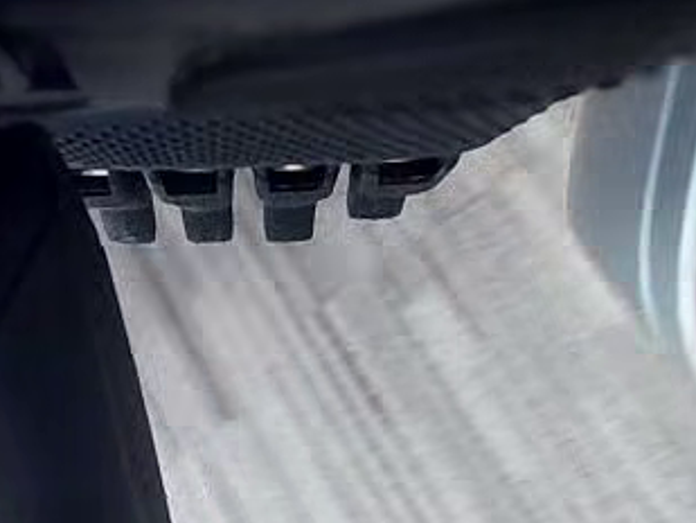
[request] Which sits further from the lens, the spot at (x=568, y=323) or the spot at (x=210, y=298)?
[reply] the spot at (x=210, y=298)
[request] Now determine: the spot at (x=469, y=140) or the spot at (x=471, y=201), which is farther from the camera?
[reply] the spot at (x=471, y=201)
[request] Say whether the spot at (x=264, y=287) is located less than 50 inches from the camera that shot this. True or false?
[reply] true
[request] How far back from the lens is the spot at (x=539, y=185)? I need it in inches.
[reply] 24.9 inches
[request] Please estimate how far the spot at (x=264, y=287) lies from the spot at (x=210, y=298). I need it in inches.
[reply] 2.5 inches
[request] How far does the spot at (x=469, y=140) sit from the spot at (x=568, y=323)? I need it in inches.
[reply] 21.5 inches
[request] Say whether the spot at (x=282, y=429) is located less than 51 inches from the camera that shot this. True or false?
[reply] true
